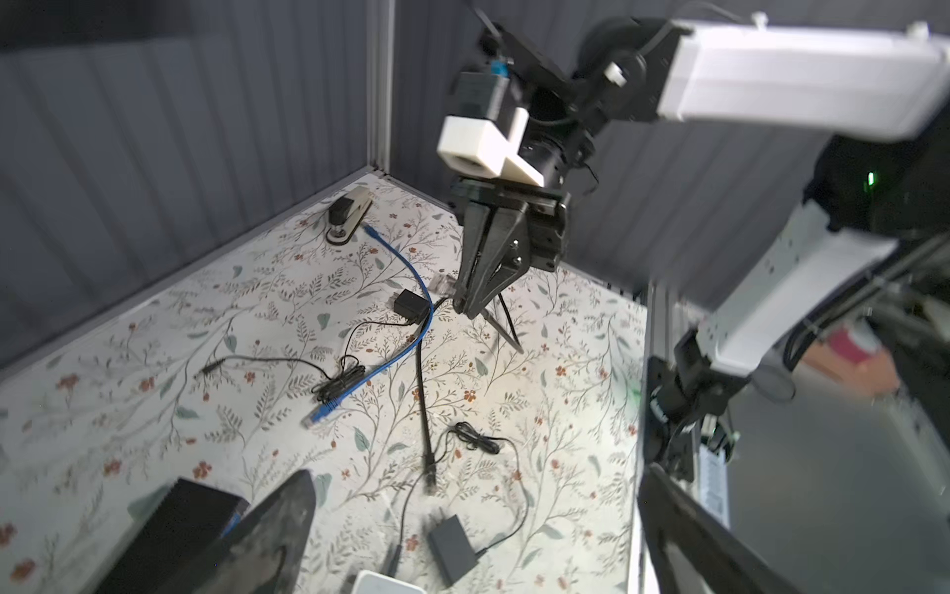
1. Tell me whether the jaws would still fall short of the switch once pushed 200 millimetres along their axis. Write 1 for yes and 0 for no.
0
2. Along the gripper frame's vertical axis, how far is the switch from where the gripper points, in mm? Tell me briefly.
222 millimetres down.
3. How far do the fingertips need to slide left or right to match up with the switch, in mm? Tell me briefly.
From here, 272 millimetres left.
